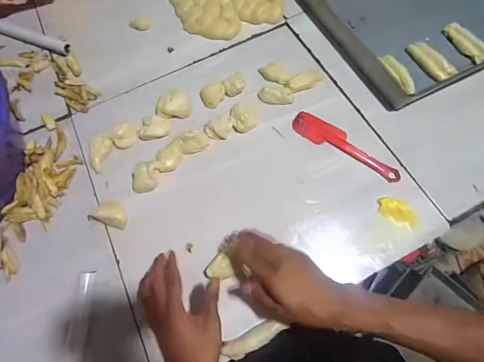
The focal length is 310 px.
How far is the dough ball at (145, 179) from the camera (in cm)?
53.7
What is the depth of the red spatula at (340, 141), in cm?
55.3
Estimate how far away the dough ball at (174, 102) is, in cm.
59.4
